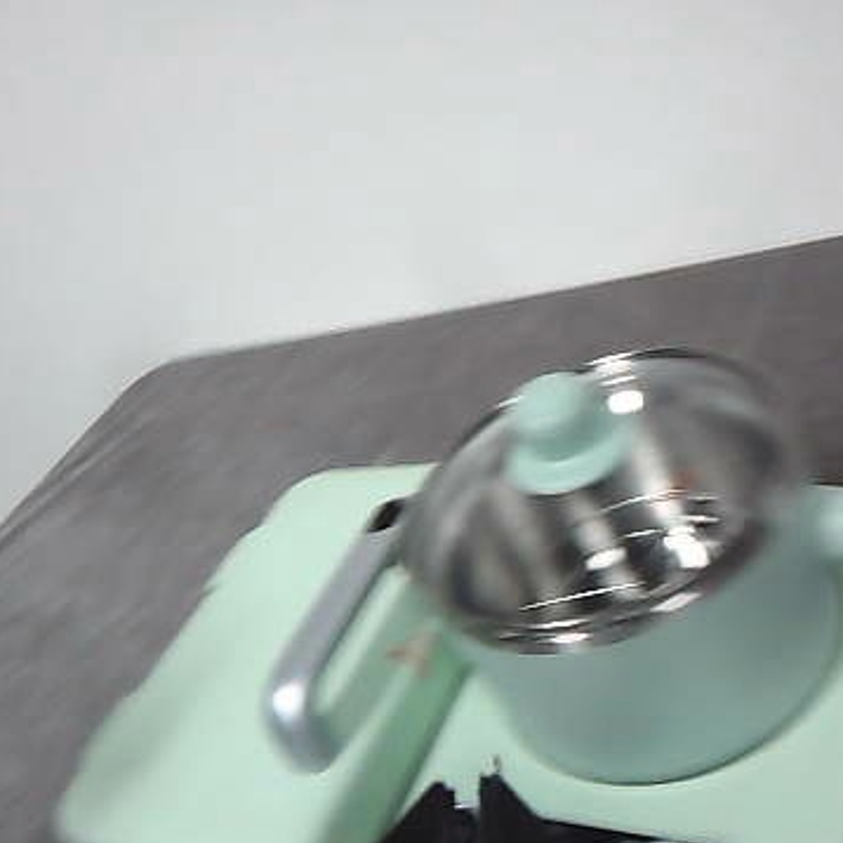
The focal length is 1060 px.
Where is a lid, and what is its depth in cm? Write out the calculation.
Position in the image: (601, 500)
Endpoints: (516, 395), (688, 602)
Size in pixels = √((688 - 516)² + (602 - 395)²) = 269 px
Actual size ≈ 9.9 cm
Distance = focal length × actual size / size in pixels = 1060 × 9.9 / 269 = 39.0 cm
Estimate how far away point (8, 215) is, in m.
1.068
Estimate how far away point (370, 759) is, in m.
0.442
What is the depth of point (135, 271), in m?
1.058
